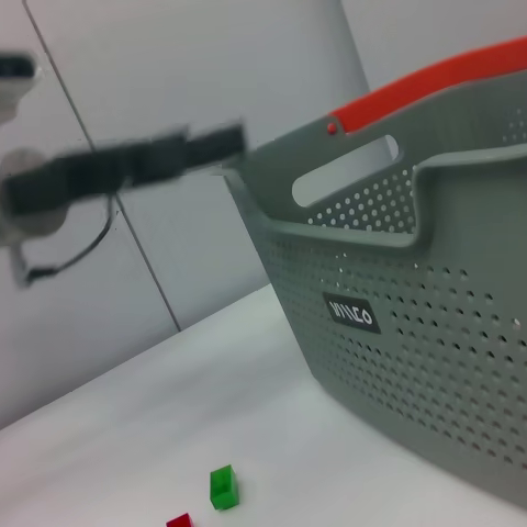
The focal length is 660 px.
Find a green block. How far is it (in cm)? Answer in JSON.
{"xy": [224, 482], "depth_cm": 45.1}
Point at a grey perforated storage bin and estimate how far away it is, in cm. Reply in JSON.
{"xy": [440, 288], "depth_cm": 29.8}
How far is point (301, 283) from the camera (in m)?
0.443
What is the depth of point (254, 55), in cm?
81.1
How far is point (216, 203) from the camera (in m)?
0.824
